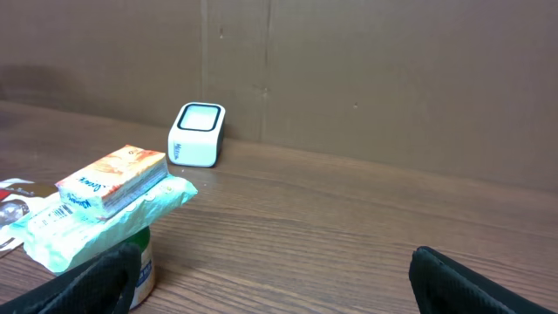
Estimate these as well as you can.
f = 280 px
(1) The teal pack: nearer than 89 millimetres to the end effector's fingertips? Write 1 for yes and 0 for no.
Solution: 0
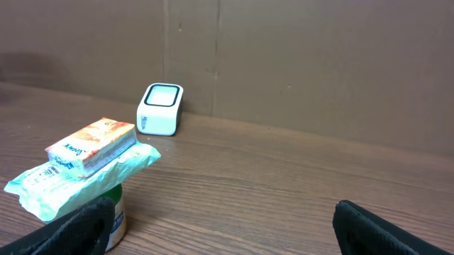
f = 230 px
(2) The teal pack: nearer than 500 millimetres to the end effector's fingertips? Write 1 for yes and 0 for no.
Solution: 1
